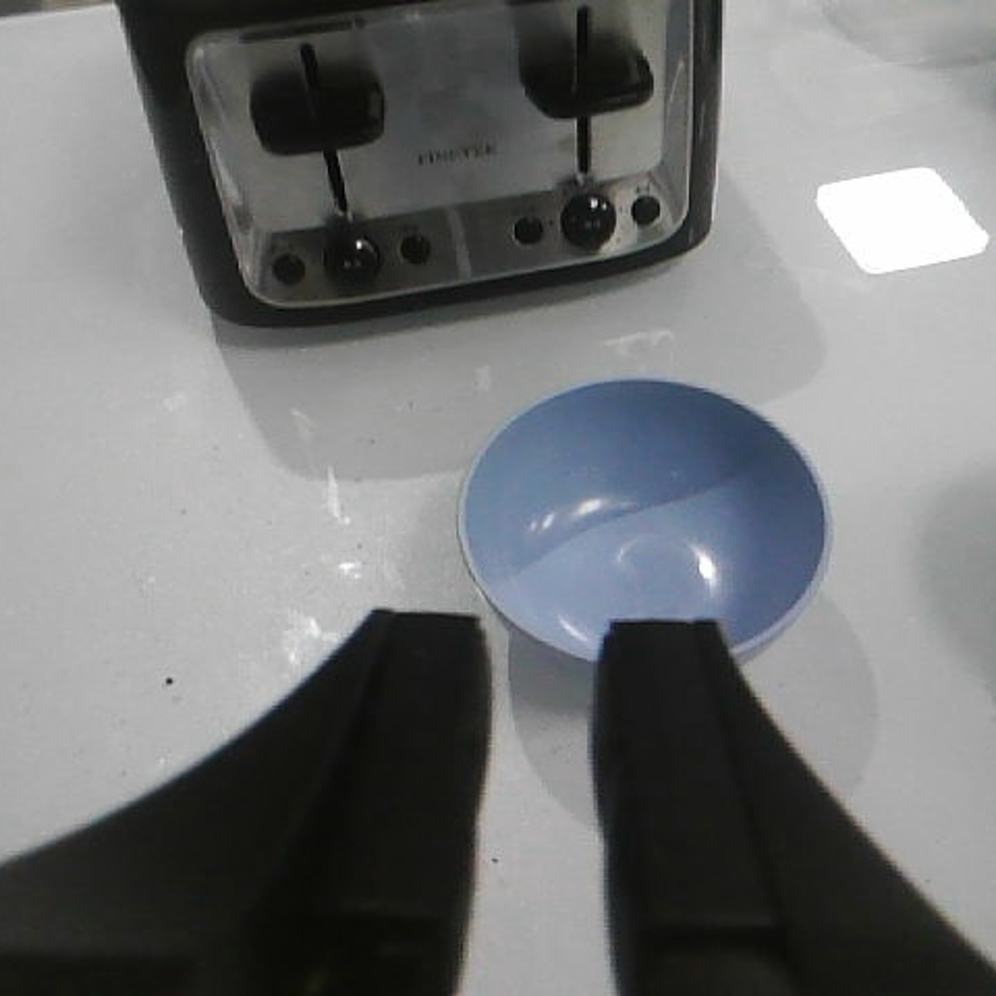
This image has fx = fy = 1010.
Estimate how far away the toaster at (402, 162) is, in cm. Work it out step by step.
Actual span ~ 25.2 cm
Edge pixels: (160, 162), (714, 162)
Span in pixels = 714 - 160 = 554 px
Depth = focal length * actual span / span in pixels = 1010 * 25.2 / 554 = 45.9 cm
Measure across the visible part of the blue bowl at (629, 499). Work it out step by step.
Actual span ~ 13.4 cm
Edge pixels: (459, 521), (826, 516)
Span in pixels = sqrt((826 - 459)**2 + (521 - 516)**2) = 367 px
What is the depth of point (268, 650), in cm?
39.8
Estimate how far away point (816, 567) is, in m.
0.35
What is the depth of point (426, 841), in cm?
8.0
